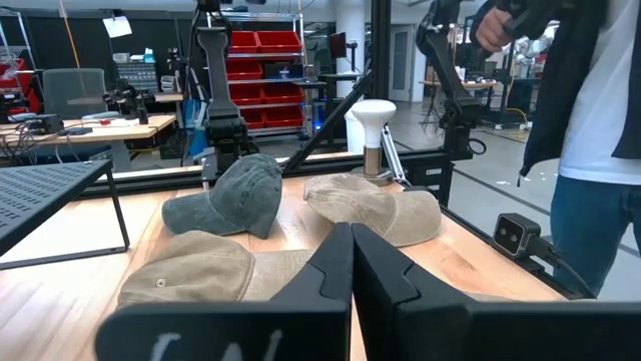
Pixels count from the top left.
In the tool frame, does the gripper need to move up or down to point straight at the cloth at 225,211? Shift down.
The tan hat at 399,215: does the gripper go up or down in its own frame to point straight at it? You'd move down.
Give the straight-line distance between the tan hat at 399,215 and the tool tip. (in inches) Roughly 15.4in.
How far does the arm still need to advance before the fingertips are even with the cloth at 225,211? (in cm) Estimated 37.0cm.
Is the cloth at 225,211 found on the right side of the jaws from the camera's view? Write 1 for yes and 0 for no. 0
